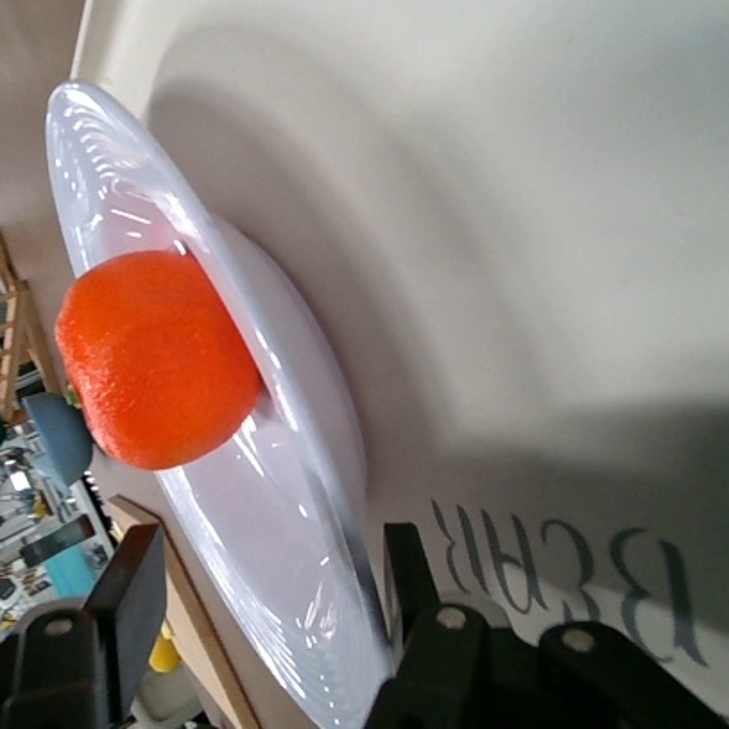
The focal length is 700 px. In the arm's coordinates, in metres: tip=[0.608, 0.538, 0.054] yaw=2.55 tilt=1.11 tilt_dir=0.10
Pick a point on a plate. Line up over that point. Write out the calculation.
Plate: at (271, 504)
Going straight down, the gripper lands at: (423, 463)
Offset right in the picture: about -0.062 m
Offset up in the picture: about -0.086 m
Picture right, in the arm's axes = (cos(yaw), sin(yaw)) = (cos(2.55), sin(2.55)) = (-0.830, 0.558)
Picture up, in the arm's axes = (-sin(yaw), cos(yaw)) = (-0.558, -0.830)
Move = offset right * picture right + offset up * picture up = -0.062 * (-0.830, 0.558) + (-0.086) * (-0.558, -0.830) = (0.099, 0.037) m
Target = tip + move = (0.608, 0.538) + (0.099, 0.037) = (0.707, 0.575) m
Length of the move = sqrt(0.099^2 + 0.037^2) = 0.106 m
Already lined up (within 0.02 m)? 0.106 >= 0.02, so no
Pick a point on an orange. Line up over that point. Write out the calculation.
Orange: at (160, 362)
Going straight down, the gripper lands at: (423, 463)
Offset right in the picture: about -0.075 m
Offset up in the picture: about -0.002 m
Picture right, in the arm's axes = (cos(yaw), sin(yaw)) = (cos(2.55), sin(2.55)) = (-0.830, 0.558)
Picture up, in the arm's axes = (-sin(yaw), cos(yaw)) = (-0.558, -0.830)
Move = offset right * picture right + offset up * picture up = -0.075 * (-0.830, 0.558) + (-0.002) * (-0.558, -0.830) = (0.063, -0.040) m
Target = tip + move = (0.608, 0.538) + (0.063, -0.040) = (0.671, 0.498) m
Length of the move = sqrt(0.063^2 + (-0.040)^2) = 0.075 m
Already lined up (within 0.02 m)? 0.075 >= 0.02, so no
